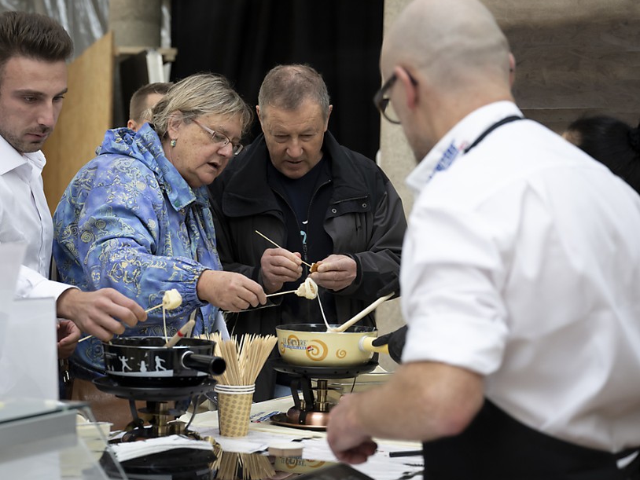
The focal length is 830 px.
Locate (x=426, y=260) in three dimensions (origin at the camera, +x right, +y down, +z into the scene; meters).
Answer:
(0.14, 0.03, 1.10)

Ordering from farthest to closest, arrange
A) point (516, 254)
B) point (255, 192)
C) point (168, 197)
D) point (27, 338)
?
point (255, 192) > point (168, 197) > point (27, 338) > point (516, 254)

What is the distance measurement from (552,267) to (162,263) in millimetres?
1372

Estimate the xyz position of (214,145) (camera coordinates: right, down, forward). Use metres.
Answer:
(-0.34, -0.30, 2.61)

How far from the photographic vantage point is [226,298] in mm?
2301

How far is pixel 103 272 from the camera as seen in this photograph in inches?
91.1

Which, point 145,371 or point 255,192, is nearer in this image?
point 145,371

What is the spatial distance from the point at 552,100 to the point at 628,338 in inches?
108

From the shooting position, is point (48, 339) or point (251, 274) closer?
point (48, 339)

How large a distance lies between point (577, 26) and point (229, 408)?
258cm

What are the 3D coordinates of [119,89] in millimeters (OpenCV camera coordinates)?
(-1474, -1107, 6046)

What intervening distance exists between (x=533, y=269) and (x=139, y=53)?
4883 mm

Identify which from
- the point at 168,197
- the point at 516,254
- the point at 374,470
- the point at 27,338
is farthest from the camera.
the point at 168,197

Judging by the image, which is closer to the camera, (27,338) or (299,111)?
(27,338)

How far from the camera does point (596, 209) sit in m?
1.19

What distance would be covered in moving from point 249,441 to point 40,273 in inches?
35.2

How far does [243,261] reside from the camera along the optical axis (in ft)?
10.1

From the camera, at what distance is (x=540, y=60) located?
3.79 metres

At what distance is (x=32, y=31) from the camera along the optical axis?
8.05 feet

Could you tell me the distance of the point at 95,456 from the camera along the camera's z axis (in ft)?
4.54

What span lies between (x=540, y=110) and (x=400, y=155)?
0.84 meters

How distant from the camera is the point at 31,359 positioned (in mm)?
1418

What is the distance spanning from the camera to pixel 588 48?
12.2 feet
